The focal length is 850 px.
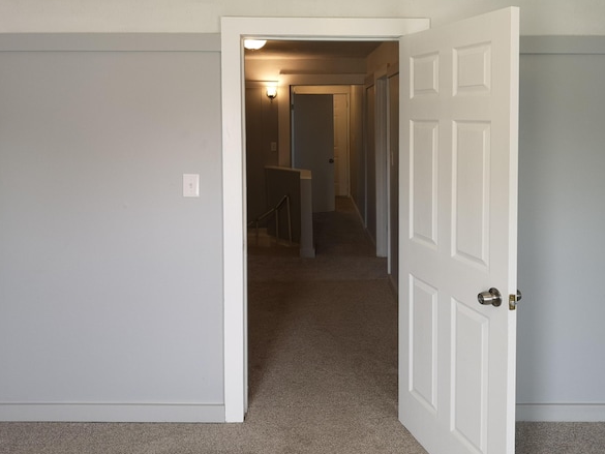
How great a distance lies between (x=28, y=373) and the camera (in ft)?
14.1

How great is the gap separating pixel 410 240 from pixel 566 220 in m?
0.81

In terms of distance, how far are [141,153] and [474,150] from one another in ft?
5.58

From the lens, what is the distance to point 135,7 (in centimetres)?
408

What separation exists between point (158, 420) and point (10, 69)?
187cm

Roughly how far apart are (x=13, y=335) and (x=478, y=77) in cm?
260

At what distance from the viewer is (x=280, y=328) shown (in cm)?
621

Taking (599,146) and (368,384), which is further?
(368,384)

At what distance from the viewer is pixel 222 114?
4114mm

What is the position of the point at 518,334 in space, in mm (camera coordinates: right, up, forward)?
(1072, -534, 4221)

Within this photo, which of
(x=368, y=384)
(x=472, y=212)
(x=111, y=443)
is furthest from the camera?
(x=368, y=384)

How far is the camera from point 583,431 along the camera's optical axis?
410 centimetres

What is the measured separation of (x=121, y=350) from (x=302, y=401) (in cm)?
101

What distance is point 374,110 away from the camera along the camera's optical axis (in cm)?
940

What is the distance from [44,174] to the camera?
4186 millimetres

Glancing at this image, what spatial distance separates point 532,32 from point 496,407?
6.13 feet

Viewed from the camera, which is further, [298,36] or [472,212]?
[298,36]

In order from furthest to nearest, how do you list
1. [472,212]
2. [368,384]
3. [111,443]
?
[368,384] → [111,443] → [472,212]

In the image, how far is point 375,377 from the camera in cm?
498

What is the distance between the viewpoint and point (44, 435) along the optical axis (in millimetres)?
4094

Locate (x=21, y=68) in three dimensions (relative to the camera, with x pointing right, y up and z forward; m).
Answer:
(-1.36, 0.76, 4.13)

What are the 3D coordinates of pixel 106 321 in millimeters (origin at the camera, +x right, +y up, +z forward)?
(-981, -470, 4265)
